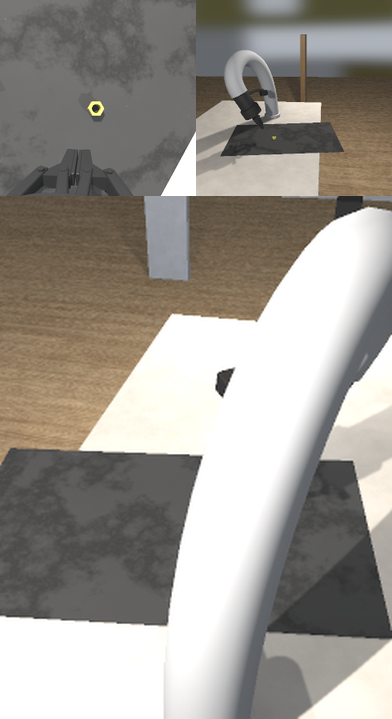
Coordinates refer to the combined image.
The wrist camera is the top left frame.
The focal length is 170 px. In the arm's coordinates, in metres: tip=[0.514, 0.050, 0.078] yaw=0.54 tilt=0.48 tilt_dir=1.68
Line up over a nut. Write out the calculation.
Nut: pixel (99, 106)
Where the gripper would land: (71, 145)
Gap right in the picture ≈ 0.031 m
Gap up in the picture ≈ 0.046 m
Picture right, in the arm's axes = (cos(yaw), sin(yaw)) = (cos(0.54), sin(0.54)) = (0.858, 0.514)
Picture up, in the arm's axes = (-sin(yaw), cos(yaw)) = (-0.514, 0.858)
Move = gap right × picture right + gap up × picture up = 0.031 × (0.858, 0.514) + 0.046 × (-0.514, 0.858) = (0.003, 0.055) m
New position = tip + move = (0.514, 0.050) + (0.003, 0.055) = (0.517, 0.105) m
Length of the move = √(0.003² + 0.055²) = 0.055 m
Lined up to begin with (within 0.02 m)? 0.055 ≥ 0.02, so no
